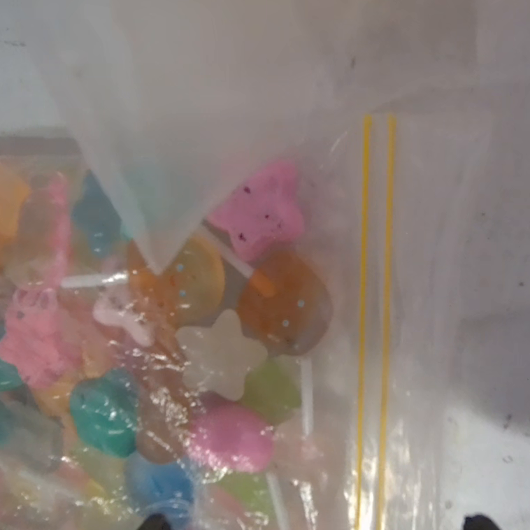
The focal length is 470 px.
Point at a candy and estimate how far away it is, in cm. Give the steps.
Pixel: (98, 416)
Edges: (104, 375), (104, 453)
Span in pixels = 453 − 375 = 78 px
Real span ≈ 2.2 cm
Depth = focal length × real span ÷ span in pixels = 470 × 2.2 ÷ 78 = 13.3 cm
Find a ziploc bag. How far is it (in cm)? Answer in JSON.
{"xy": [411, 298], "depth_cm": 11.5}
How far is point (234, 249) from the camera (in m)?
0.111
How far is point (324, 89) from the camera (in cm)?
11.2
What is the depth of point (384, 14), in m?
0.105
